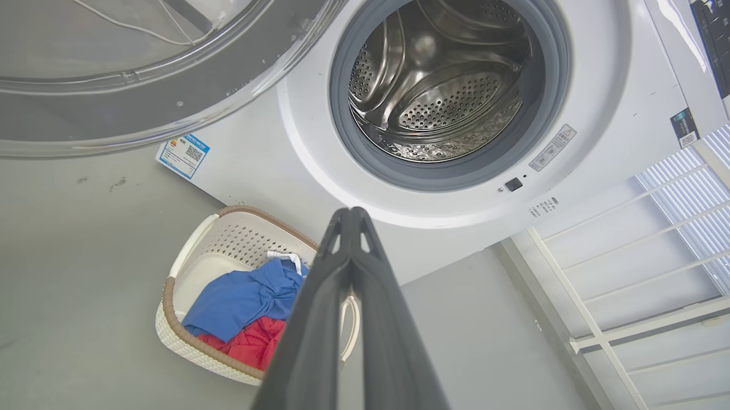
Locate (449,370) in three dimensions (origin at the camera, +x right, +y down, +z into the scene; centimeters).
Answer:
(27.0, 53.7, 85.8)

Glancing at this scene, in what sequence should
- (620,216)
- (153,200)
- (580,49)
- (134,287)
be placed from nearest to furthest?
(580,49), (134,287), (153,200), (620,216)

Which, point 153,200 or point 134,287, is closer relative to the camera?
point 134,287

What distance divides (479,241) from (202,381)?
557mm

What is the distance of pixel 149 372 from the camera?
1.321ft

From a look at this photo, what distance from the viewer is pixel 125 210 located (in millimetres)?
493

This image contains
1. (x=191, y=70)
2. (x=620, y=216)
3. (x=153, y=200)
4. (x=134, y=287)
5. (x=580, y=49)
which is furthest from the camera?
(x=620, y=216)

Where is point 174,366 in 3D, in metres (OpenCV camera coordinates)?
(-0.297, 0.265, 0.427)

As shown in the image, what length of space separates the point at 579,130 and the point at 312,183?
44.8 cm

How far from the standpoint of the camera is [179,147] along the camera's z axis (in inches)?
20.41

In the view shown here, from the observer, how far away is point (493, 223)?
534 millimetres

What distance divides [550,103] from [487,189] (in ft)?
0.562

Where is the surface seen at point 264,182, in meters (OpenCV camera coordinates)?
(-0.192, -0.031, 0.545)

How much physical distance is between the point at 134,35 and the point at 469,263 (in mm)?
1415

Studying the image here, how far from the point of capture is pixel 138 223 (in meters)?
0.496

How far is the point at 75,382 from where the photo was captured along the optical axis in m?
0.341

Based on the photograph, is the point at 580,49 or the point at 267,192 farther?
the point at 267,192

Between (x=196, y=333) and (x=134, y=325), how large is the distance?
100mm

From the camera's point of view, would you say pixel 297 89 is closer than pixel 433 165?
Yes

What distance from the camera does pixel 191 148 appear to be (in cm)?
51.9

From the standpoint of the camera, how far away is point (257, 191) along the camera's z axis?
0.564 meters

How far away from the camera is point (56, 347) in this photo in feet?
1.137

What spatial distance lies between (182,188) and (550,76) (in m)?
0.693
